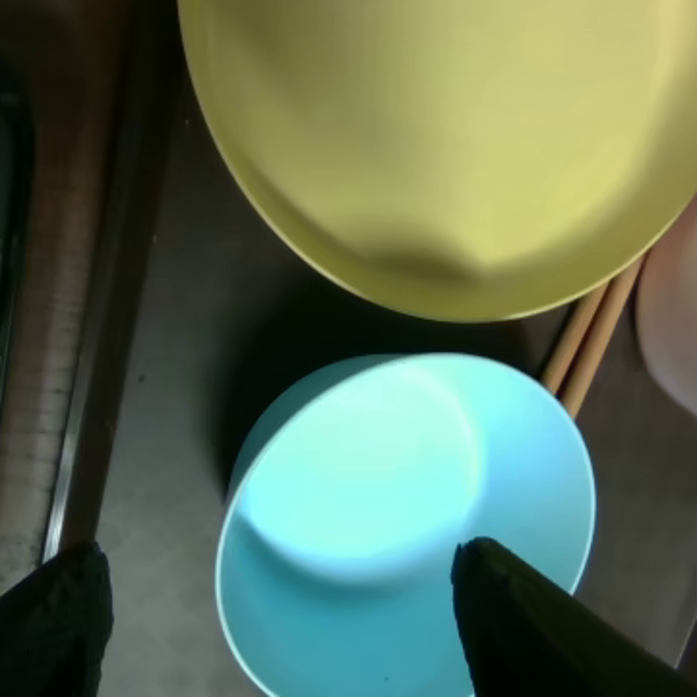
Q: Moving forward 10 inches along where it's aimed, does the hand stay short of the blue bowl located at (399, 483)? Reply YES or NO.
A: NO
Q: left or right for the blue bowl
A: right
